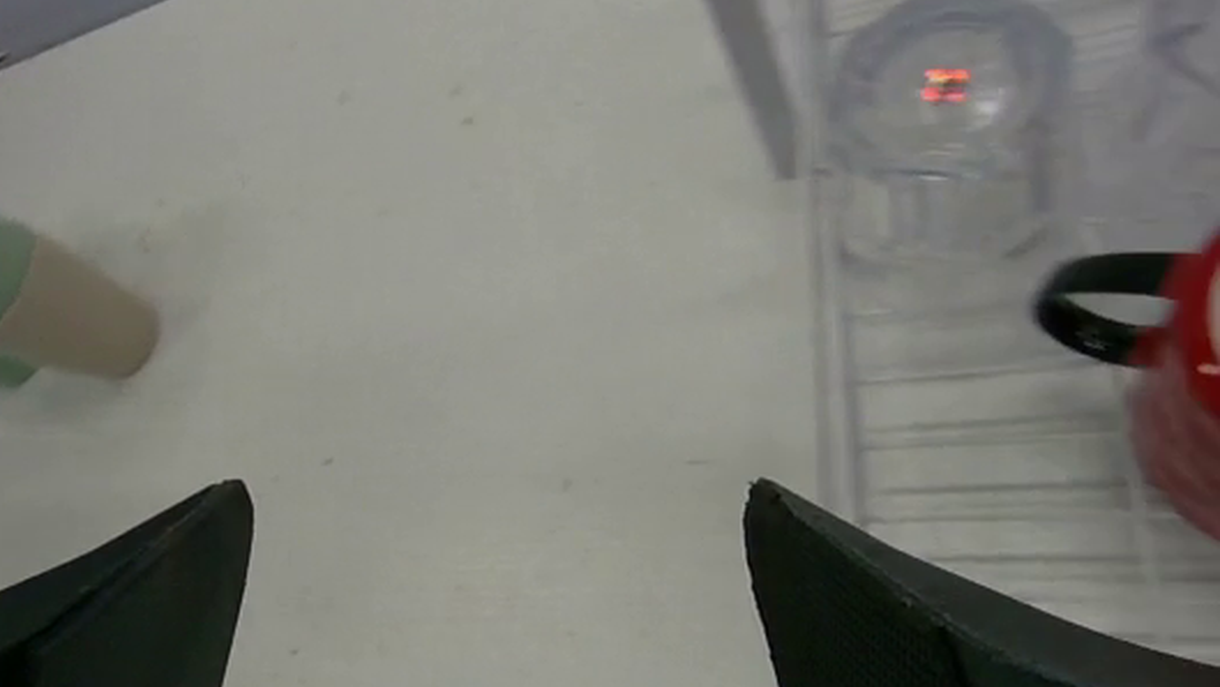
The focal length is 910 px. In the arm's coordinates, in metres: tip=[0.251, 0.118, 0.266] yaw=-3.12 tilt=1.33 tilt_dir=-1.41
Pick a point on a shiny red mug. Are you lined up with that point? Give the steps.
Shiny red mug: pixel (1177, 393)
Where the gripper would land if lowered straight down: (816, 656)
Error right in the image ≈ 0.119 m
Error up in the image ≈ 0.047 m
Image right, in the arm's axes = (cos(yaw), sin(yaw)) = (cos(-3.12), sin(-3.12)) = (-1.000, -0.022)
Image up, in the arm's axes = (-sin(yaw), cos(yaw)) = (0.022, -1.000)
Move = error right × image right + error up × image up = 0.119 × (-1.000, -0.022) + 0.047 × (0.022, -1.000) = (-0.118, -0.050) m
Goal = tip + move = (0.251, 0.118) + (-0.118, -0.050) = (0.133, 0.068) m
Length of the move = √((-0.118)² + (-0.050)²) = 0.128 m
Lined up (within 0.02 m)? 0.128 ≥ 0.02, so no
